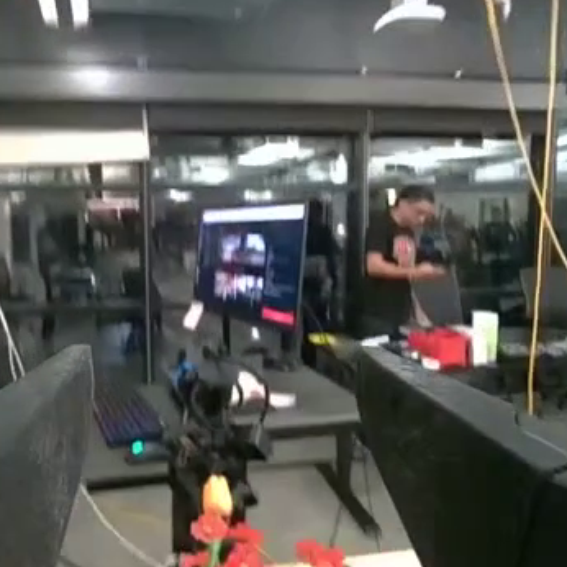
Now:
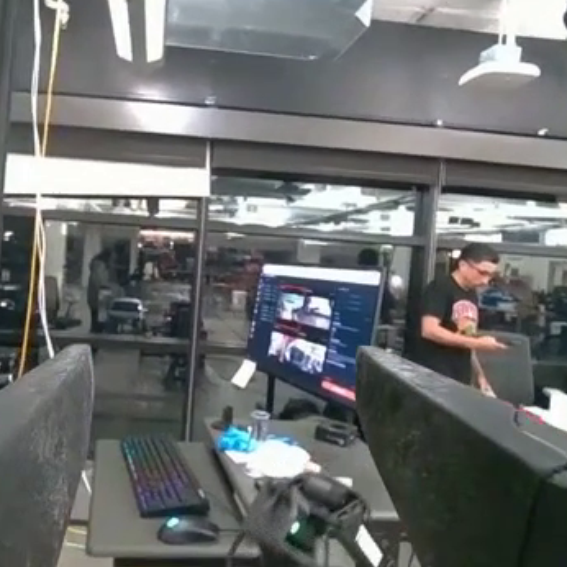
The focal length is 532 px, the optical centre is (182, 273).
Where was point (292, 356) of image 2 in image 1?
[235, 294]
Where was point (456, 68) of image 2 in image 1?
[372, 15]
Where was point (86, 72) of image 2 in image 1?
[13, 41]
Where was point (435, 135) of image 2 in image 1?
[360, 83]
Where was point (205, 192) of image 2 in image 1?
[145, 155]
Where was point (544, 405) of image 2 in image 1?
[469, 323]
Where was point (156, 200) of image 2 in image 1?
[98, 168]
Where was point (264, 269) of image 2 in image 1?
[204, 218]
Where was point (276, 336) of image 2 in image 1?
[219, 278]
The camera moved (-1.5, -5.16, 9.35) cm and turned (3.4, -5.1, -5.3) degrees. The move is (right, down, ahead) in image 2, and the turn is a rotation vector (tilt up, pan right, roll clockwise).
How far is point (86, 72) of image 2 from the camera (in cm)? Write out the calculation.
In image 1: (13, 41)
Lens distortion: small
With the camera's turn undone = (13, 41) rotated by (-3.4, 5.1, 5.3) degrees = (87, 71)
Disparity in x = 87 - 86 = 1 px, too small to triangulate
Depth ≈ 322.9 cm
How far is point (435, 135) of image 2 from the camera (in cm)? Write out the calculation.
In image 1: (360, 83)
Lens distortion: small
With the camera's turn undone = (360, 83) rotated by (-3.4, 5.1, 5.3) degrees = (426, 131)
Disparity in x = 426 - 435 = -9 px, too small to triangulate
Depth ≈ 345.2 cm
